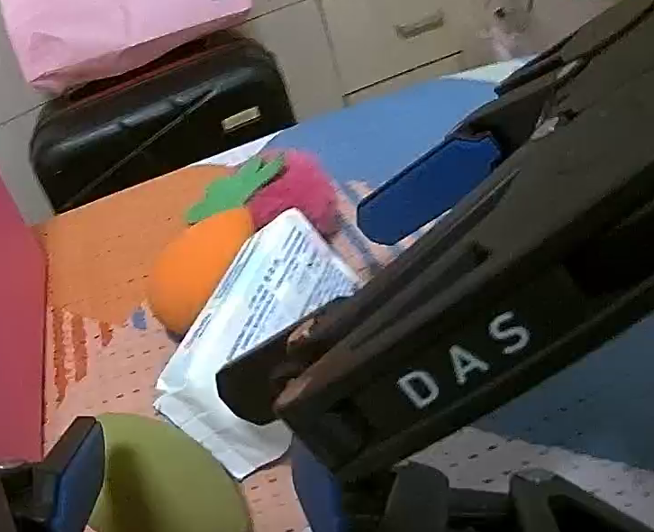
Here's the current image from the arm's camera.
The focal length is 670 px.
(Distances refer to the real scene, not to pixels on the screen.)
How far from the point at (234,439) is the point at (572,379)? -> 4.5 inches.
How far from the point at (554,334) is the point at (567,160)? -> 1.2 inches.
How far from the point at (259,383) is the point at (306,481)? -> 1.4 inches.
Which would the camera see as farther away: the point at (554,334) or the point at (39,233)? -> The point at (39,233).
